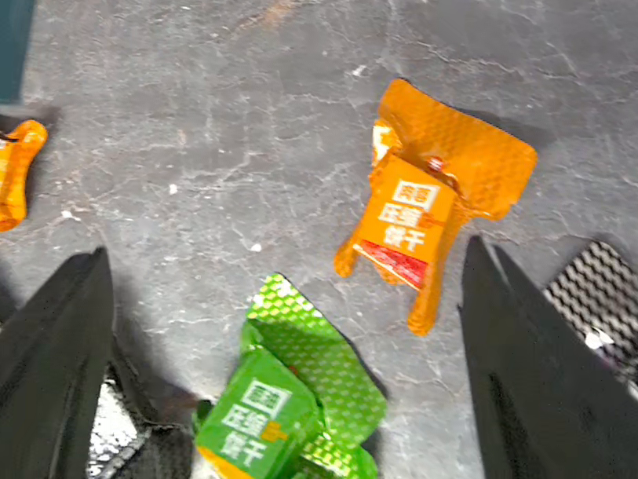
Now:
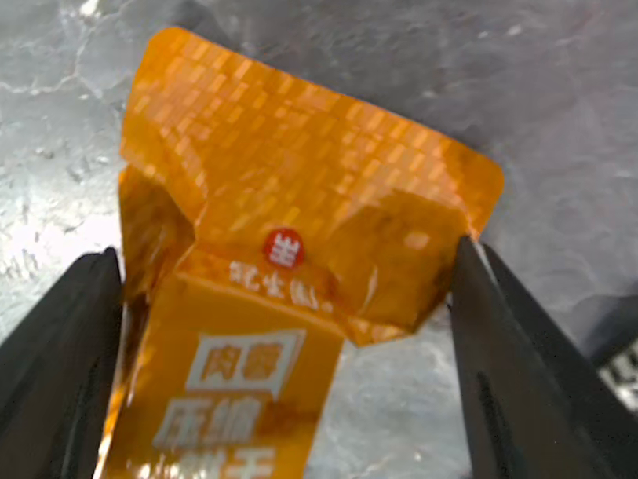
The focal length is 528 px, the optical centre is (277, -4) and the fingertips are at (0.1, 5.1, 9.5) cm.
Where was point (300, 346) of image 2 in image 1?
[437, 193]
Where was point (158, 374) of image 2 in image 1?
[382, 193]
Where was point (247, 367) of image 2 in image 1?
[416, 196]
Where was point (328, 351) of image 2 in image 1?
[450, 199]
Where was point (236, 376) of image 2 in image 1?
[412, 199]
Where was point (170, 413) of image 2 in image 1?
[385, 208]
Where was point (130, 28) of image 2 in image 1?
[372, 82]
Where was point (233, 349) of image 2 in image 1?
[411, 188]
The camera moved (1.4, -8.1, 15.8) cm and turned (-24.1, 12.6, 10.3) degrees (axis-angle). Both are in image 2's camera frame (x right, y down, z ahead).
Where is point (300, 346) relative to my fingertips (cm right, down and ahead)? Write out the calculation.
Same point in image 1: (437, 193)
Lens distortion: small
With the camera's turn undone = (437, 193) rotated by (24.1, -12.6, -10.3) degrees = (321, -59)
Parallax in y = -59 - 346 = -405 px
Pixels from centre = -59 - (-4) = -55 px
Depth = (focal length · move down - pixels from centre · move ahead) / parallax = (528 · (-8.1) - (-55) · 15.8) / (-405) = (-4276.8 - (-869)) / (-405) = -3407.8 / (-405) = 8.4 cm
Right of the camera ≈ 0.4 cm
Down from the camera ≈ 5.2 cm
Offset = (right, down, depth) - fingertips = (0.4, 5.2, 8.4) - (0.1, 5.1, 9.5) = (0.3, 0.1, -1.1) cm
Between the fingers? yes
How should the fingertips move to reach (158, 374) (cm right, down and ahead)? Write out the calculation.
Same point in image 1: (382, 193)
Lens distortion: small
With the camera's turn undone = (382, 193) rotated by (24.1, -12.6, -10.3) degrees = (272, -49)
Parallax in y = -49 - 374 = -423 px
Pixels from centre = -49 - (-4) = -45 px
Depth = (focal length · move down - pixels from centre · move ahead) / parallax = (528 · (-8.1) - (-45) · 15.8) / (-423) = (-4276.8 - (-711)) / (-423) = -3565.8 / (-423) = 8.4 cm
Right of the camera ≈ -1.9 cm
Down from the camera ≈ 5.6 cm
Offset = (right, down, depth) - fingertips = (-1.9, 5.6, 8.4) - (0.1, 5.1, 9.5) = (-2.0, 0.5, -1.1) cm
Between the fingers? yes
